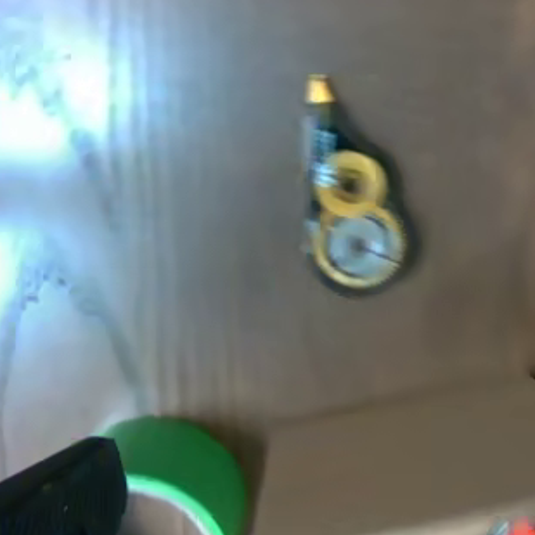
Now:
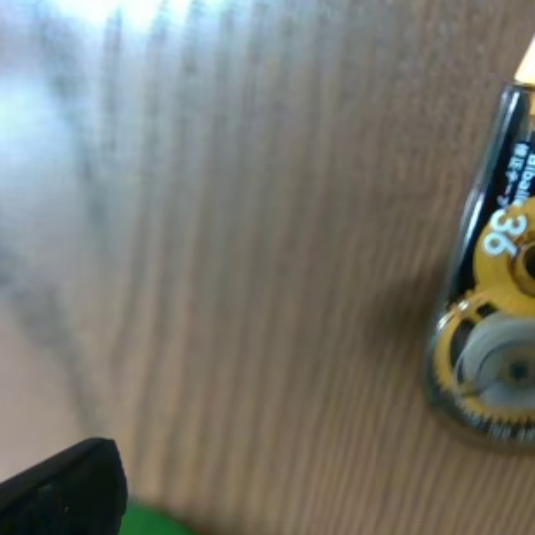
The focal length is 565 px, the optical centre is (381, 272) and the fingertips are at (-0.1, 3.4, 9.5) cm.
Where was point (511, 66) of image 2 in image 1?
[308, 98]
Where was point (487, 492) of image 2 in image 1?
[371, 332]
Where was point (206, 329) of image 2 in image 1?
[187, 279]
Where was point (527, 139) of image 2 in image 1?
[326, 127]
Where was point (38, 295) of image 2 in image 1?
[86, 284]
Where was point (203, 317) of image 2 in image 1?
[185, 271]
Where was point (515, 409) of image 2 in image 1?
[365, 269]
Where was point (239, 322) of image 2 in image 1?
[205, 269]
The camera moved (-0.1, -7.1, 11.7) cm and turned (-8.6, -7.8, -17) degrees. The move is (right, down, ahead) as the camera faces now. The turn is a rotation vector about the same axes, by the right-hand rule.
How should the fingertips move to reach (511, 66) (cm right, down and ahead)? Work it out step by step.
Same point in image 1: (308, 98)
Lens distortion: small
With the camera's turn undone = (308, 98) rotated by (8.6, 7.8, 17) degrees = (452, -2)
Parallax in y = -2 − 66 = -68 px
Pixels from centre = -2 − 272 = -274 px
Depth = (focal length × move down − pixels from centre × move ahead) ÷ parallax = (565 × (-7.1) − (-274) × 11.7) ÷ (-68) = (-4011.5 − (-3205.8)) ÷ (-68) = -805.7 ÷ (-68) = 11.8 cm
Right of the camera = (x − centre x) × depth ÷ focal length = (511 − 381) × 11.8 ÷ 565 = 2.7 cm
Down from the camera = (y − centre y) × depth ÷ focal length = (66 − 272) × 11.8 ÷ 565 = -4.3 cm
From the fingertips = (right, down, depth) − fingertips = (2.7, -4.3, 11.8) − (-0.1, 3.4, 9.5) = (2.8, -7.7, 2.3) cm
Between the fingers? no
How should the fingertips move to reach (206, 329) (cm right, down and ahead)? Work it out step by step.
Same point in image 1: (187, 279)
Lens distortion: small
With the camera's turn undone = (187, 279) rotated by (8.6, 7.8, 17) degrees = (285, 151)
Parallax in y = 151 − 329 = -178 px
Pixels from centre = 151 − 272 = -121 px
Depth = (focal length × move down − pixels from centre × move ahead) ÷ parallax = (565 × (-7.1) − (-121) × 11.7) ÷ (-178) = (-4011.5 − (-1415.7)) ÷ (-178) = -2595.8 ÷ (-178) = 14.6 cm
Right of the camera = (x − centre x) × depth ÷ focal length = (206 − 381) × 14.6 ÷ 565 = -4.5 cm
Down from the camera = (y − centre y) × depth ÷ focal length = (329 − 272) × 14.6 ÷ 565 = 1.5 cm
From the fingertips = (right, down, depth) − fingertips = (-4.5, 1.5, 14.6) − (-0.1, 3.4, 9.5) = (-4.4, -1.9, 5.1) cm
Between the fingers? no
